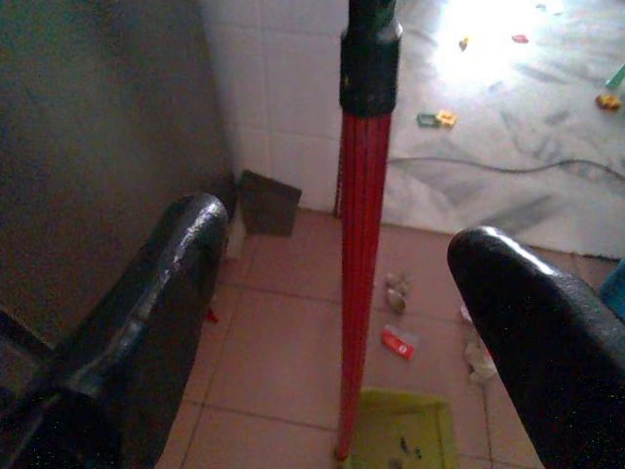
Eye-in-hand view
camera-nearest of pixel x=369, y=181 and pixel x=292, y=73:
Pixel x=369, y=181
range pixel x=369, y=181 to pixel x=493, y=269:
9.6cm
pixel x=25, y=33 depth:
36.1cm
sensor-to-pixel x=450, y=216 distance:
111.4cm
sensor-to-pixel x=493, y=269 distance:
8.7cm
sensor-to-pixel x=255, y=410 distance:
78.0cm
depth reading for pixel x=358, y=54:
13.3cm
